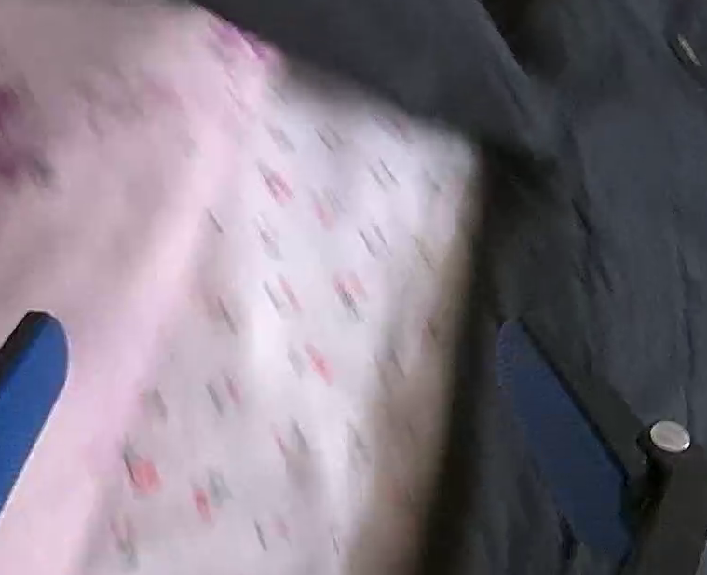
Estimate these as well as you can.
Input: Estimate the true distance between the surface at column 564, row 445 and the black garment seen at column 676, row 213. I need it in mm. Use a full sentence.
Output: Taking depth into account, the surface at column 564, row 445 and the black garment seen at column 676, row 213 are 312 mm apart.
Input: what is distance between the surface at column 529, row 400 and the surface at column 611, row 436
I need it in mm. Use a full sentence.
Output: The estimated distance from the surface at column 611, row 436 to the surface at column 529, row 400 is 23 mm.
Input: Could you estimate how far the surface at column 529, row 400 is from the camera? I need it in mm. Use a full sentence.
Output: The camera's distance to the surface at column 529, row 400 comes out to 102 mm.
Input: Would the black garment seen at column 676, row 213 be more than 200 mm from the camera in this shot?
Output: yes
